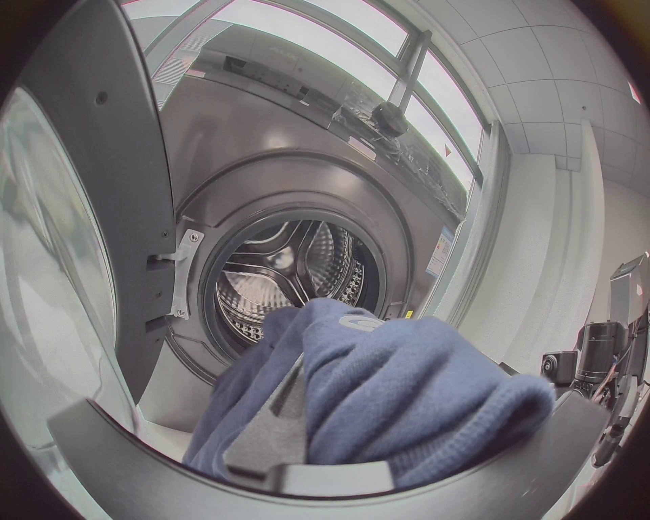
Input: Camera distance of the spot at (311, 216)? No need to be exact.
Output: About 23cm.
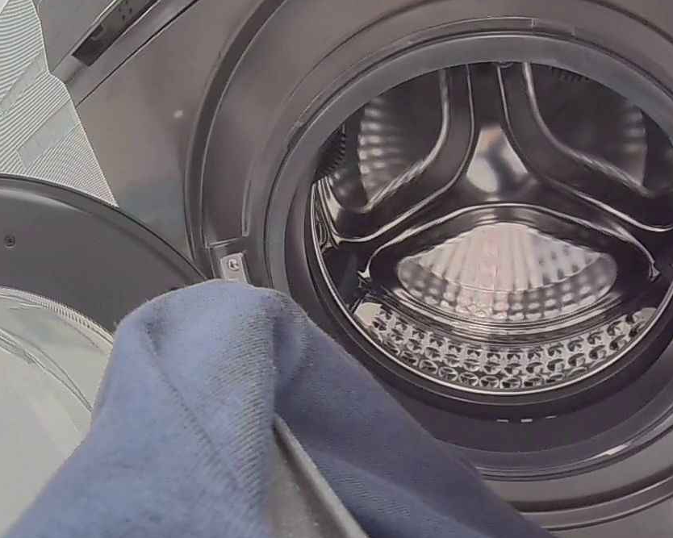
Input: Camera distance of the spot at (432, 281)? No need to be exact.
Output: About 61cm.
